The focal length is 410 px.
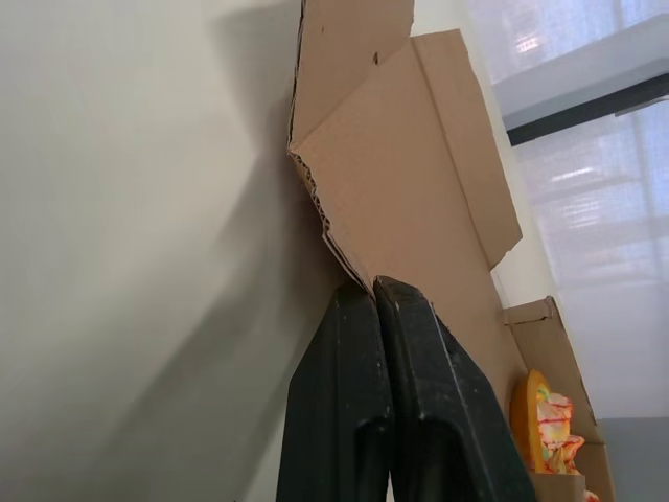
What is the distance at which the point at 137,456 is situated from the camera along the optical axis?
7.0cm

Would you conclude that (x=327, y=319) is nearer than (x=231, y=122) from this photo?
Yes

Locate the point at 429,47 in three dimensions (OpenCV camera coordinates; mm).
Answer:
(57, -124, 251)

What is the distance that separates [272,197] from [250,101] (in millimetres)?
26

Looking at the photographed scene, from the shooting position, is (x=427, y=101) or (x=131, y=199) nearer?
(x=131, y=199)

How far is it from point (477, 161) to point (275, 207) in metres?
0.218

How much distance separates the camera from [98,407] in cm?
6.7

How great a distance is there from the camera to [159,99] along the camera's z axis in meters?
0.086

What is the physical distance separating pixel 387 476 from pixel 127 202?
0.210 ft

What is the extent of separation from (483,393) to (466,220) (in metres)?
0.231

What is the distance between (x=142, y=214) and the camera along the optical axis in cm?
7.8

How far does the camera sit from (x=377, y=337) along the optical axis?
70 mm

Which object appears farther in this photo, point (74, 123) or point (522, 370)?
point (522, 370)

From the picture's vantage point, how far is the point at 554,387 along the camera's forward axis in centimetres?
32.6

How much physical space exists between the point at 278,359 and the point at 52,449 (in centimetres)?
4.6

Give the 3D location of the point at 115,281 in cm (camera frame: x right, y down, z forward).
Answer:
(-3.8, 0.5, 7.1)

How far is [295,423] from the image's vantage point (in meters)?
0.060

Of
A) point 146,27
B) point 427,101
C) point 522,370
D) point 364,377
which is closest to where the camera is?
point 364,377

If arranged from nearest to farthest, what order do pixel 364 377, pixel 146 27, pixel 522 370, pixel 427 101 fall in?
pixel 364 377
pixel 146 27
pixel 427 101
pixel 522 370

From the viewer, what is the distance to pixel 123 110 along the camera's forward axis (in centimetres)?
7.9

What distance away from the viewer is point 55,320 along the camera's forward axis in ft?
0.207

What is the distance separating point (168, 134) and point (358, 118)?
0.077m

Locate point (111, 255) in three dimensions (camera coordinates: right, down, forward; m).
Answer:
(-0.039, 0.001, 0.072)
